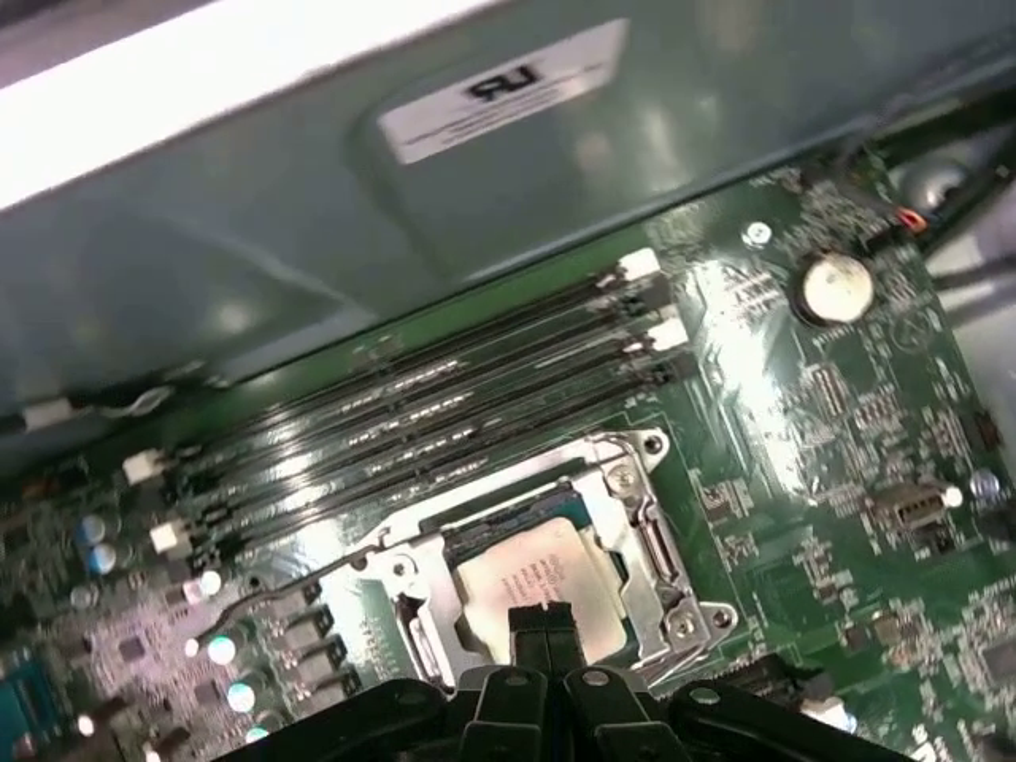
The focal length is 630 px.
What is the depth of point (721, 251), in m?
0.187
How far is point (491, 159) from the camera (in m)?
0.097
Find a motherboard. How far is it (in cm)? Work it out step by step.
Pixel: (704, 429)
Endpoints: (51, 464), (1002, 464)
Size in the image = 1002 - 51 = 951 px
Physical size ≈ 28.6 cm
Depth = focal length · physical size / size in the image = 630 · 28.6 / 951 = 18.9 cm
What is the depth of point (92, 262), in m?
0.082
